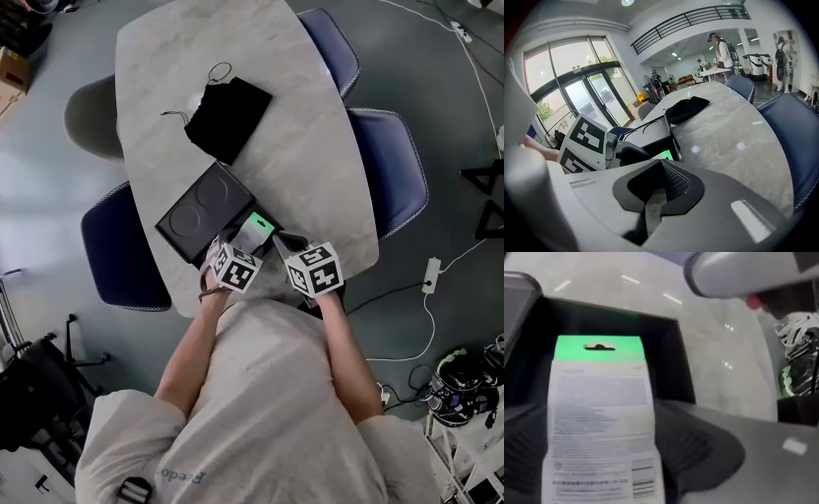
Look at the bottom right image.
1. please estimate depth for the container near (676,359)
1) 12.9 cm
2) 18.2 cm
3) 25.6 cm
1
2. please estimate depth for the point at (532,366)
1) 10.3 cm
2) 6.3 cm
1
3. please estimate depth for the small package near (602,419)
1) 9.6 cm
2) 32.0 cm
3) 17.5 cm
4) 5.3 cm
1
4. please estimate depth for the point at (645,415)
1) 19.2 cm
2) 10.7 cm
2
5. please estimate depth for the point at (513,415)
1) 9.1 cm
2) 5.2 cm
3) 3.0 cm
2
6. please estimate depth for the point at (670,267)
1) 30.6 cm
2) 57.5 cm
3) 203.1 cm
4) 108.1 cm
1
